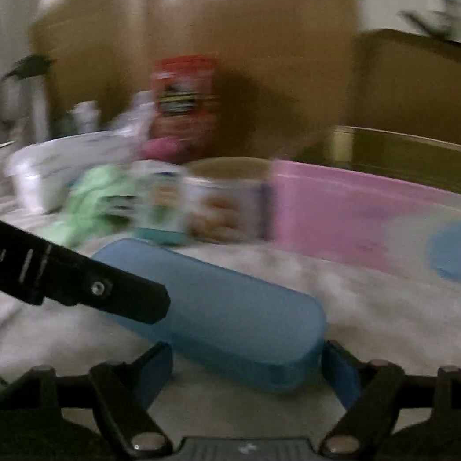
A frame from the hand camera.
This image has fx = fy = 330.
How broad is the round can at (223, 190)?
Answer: about 6.4 cm
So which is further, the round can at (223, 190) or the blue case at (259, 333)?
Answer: the round can
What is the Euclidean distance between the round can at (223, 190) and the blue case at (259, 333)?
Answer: about 15.8 cm
